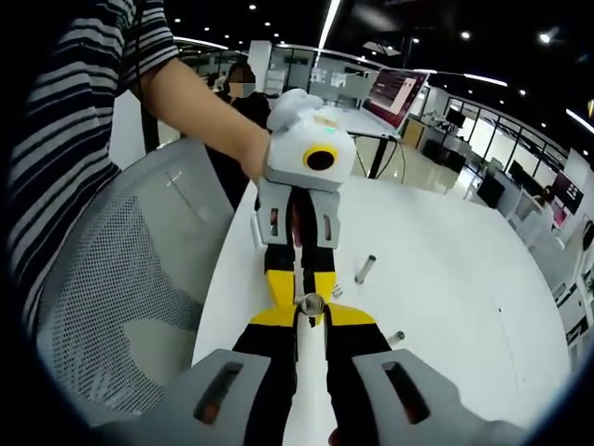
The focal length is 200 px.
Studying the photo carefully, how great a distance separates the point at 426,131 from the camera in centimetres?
363.4

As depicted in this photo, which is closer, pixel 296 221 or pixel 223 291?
pixel 296 221

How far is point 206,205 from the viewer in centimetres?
31.9

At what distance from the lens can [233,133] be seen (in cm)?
21.7

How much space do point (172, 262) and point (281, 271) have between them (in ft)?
0.593

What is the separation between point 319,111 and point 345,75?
5.646 meters

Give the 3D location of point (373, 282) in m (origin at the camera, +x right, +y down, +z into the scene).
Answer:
(0.123, 0.097, 0.294)

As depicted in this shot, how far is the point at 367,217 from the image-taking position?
1.405 feet

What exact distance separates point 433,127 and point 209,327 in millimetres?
5444

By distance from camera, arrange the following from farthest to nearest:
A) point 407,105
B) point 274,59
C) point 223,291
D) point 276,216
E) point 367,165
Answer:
point 274,59 → point 367,165 → point 407,105 → point 223,291 → point 276,216

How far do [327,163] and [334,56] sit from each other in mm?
5725

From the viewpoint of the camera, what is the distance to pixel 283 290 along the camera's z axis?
0.146m

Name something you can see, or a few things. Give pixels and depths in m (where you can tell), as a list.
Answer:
- grey mesh chair (120, 279)
- spring (310, 302): 0.122 m

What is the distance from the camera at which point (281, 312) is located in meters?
0.099

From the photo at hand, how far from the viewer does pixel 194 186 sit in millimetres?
292

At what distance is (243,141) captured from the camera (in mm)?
220

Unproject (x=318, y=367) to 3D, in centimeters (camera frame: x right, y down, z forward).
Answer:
(2.3, 17.1, 18.8)

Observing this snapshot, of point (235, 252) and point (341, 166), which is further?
point (235, 252)
